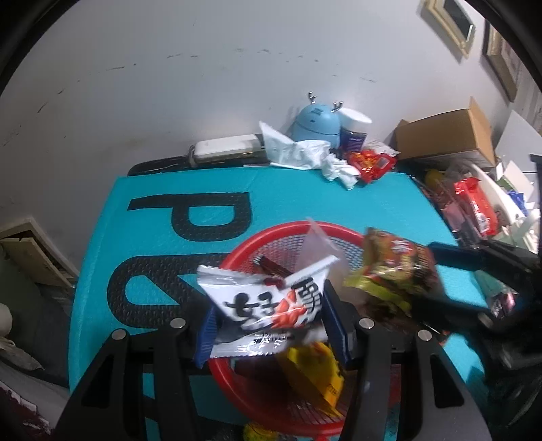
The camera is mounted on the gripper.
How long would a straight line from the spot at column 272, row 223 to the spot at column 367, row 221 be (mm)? 142 millimeters
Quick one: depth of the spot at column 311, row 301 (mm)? 93 millimeters
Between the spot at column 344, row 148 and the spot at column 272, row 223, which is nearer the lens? the spot at column 272, row 223
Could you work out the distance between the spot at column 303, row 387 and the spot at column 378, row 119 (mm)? 521 millimeters
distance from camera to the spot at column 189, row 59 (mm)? 232 millimeters
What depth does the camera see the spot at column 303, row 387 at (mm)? 97 millimeters
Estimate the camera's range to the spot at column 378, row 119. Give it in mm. 395 millimeters
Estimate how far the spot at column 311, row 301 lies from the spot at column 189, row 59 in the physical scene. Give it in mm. 368 millimeters
